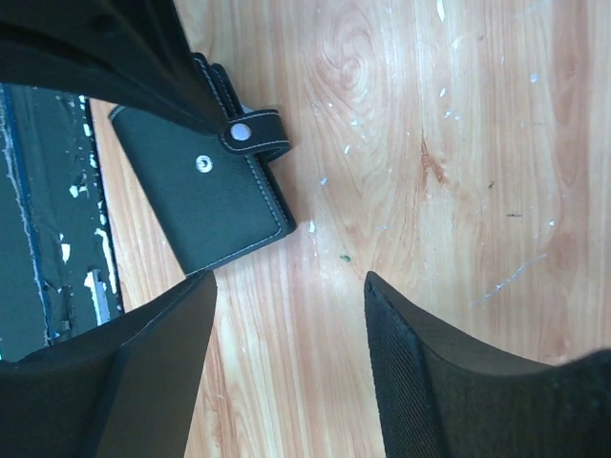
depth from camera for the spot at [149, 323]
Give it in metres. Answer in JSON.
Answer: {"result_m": 0.093}
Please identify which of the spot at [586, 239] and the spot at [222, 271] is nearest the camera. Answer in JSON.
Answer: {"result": "spot at [586, 239]"}
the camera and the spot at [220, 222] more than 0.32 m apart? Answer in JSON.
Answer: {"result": false}
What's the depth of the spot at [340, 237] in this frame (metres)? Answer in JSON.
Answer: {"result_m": 0.228}
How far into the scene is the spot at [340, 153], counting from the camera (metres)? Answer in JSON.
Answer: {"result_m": 0.219}
